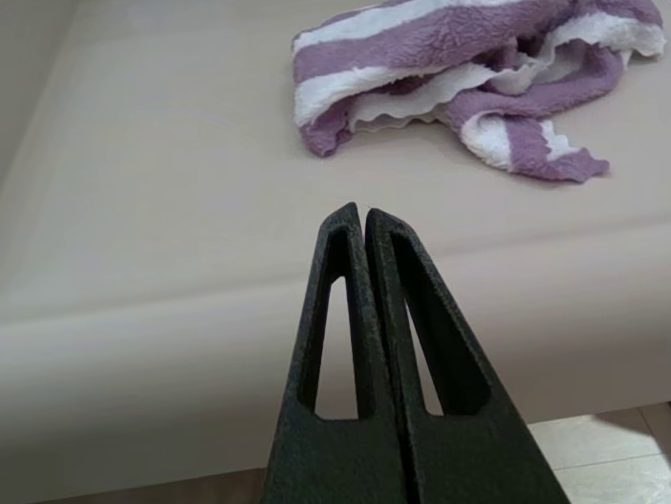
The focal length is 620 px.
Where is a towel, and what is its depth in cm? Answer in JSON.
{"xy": [474, 48], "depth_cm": 26.3}
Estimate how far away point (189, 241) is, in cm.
24.3
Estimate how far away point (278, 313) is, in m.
0.212
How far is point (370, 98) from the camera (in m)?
0.273
